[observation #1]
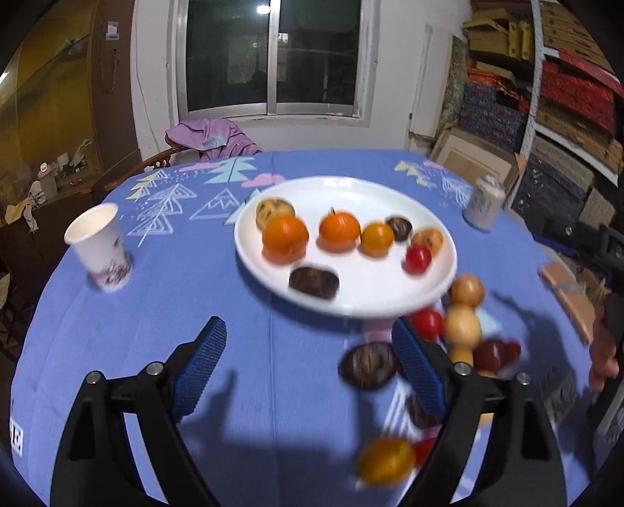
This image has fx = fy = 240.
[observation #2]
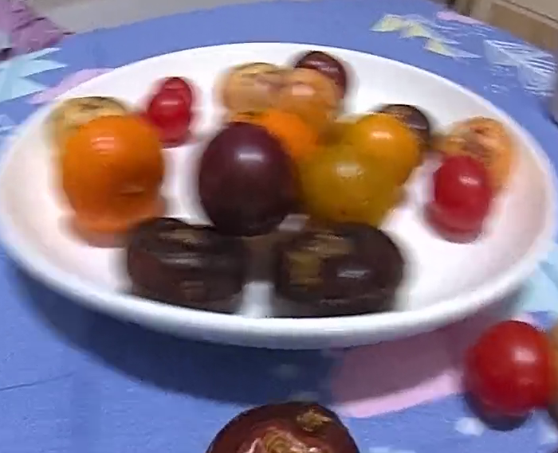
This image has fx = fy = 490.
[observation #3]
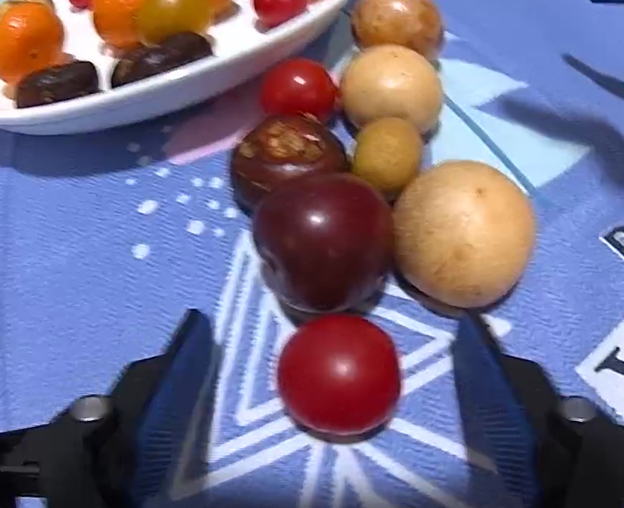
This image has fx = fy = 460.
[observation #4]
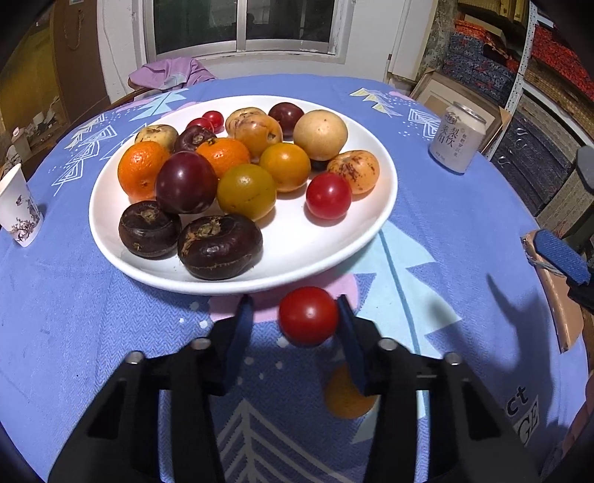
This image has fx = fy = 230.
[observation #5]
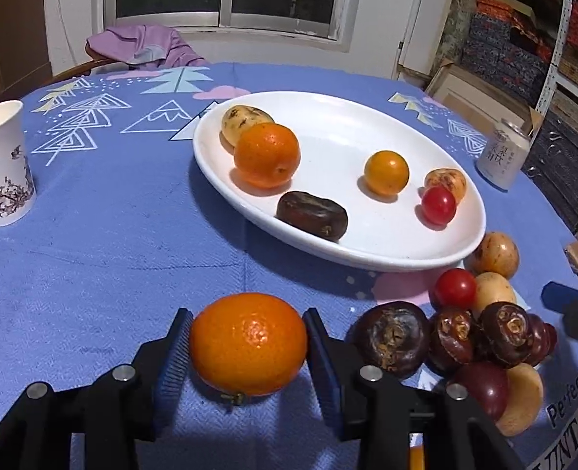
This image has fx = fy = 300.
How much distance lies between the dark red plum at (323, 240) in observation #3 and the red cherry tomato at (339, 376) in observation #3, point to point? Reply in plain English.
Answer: The dark red plum at (323, 240) in observation #3 and the red cherry tomato at (339, 376) in observation #3 are 1.3 inches apart.
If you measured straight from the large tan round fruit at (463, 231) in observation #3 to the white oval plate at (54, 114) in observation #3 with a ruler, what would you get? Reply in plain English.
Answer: The estimated distance from the white oval plate at (54, 114) in observation #3 to the large tan round fruit at (463, 231) in observation #3 is 5.9 inches.
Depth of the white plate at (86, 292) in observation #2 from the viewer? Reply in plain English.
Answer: The range from the camera to the white plate at (86, 292) in observation #2 is 5.0 inches.
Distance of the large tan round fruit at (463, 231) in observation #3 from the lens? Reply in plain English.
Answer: The scene depth at the large tan round fruit at (463, 231) in observation #3 is 4.7 inches.
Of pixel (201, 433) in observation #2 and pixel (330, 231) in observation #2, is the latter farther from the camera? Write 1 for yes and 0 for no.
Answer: 1
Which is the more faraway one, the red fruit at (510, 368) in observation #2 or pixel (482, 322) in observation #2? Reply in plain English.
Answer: For the red fruit at (510, 368) in observation #2 versus pixel (482, 322) in observation #2, the deeper object is pixel (482, 322) in observation #2.
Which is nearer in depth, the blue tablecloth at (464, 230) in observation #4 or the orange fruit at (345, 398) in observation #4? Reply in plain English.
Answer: In the depth comparison of the blue tablecloth at (464, 230) in observation #4 and the orange fruit at (345, 398) in observation #4, the closer one is the orange fruit.
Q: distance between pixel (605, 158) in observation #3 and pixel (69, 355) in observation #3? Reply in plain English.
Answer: The distance separating pixel (605, 158) in observation #3 and pixel (69, 355) in observation #3 is roughly 8.6 inches.
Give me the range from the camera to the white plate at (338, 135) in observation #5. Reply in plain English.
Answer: Along the camera's viewing axis, the white plate at (338, 135) in observation #5 is 12.3 inches out.
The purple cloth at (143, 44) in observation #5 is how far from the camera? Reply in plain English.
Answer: The estimated depth of the purple cloth at (143, 44) in observation #5 from the camera is 30.3 inches.
